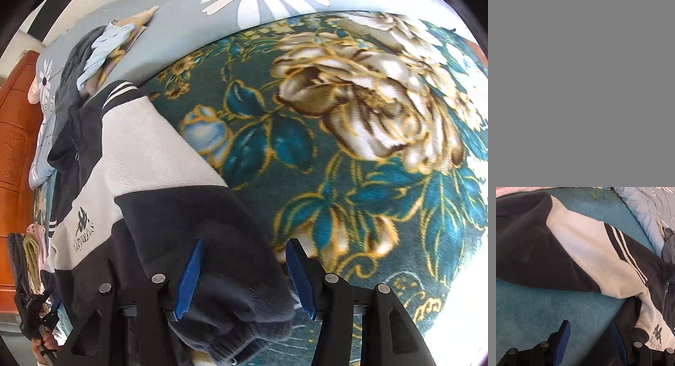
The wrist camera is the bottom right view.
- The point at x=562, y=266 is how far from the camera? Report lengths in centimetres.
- 14.9 cm
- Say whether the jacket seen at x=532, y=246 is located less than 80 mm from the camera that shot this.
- No
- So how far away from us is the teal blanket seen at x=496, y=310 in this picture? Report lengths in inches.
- 4.0 in
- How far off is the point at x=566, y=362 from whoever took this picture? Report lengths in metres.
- 0.128 m
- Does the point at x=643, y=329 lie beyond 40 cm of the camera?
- No
